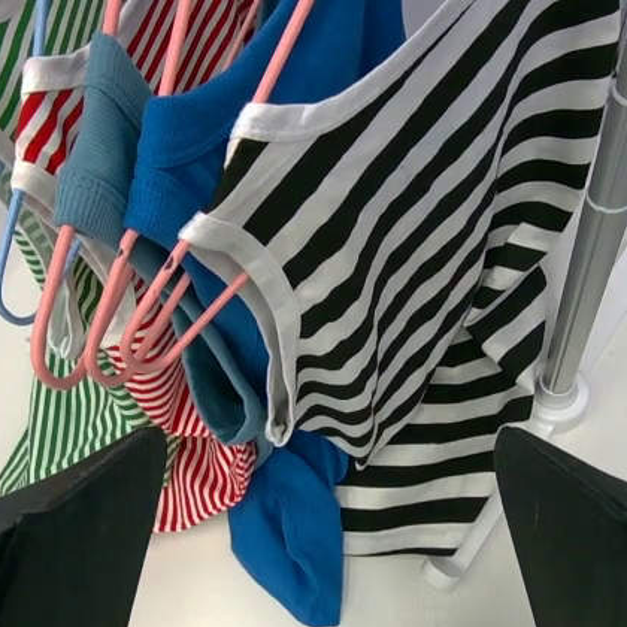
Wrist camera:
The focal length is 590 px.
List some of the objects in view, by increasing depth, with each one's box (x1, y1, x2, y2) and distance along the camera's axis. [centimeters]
blue shirt: [55, 33, 272, 463], 20.1 cm
black white striped shirt: [182, 0, 620, 475], 31.8 cm
blue shirt: [125, 0, 405, 627], 46.6 cm
black white striped shirt: [336, 328, 533, 555], 47.4 cm
red white striped shirt: [13, 0, 257, 531], 48.1 cm

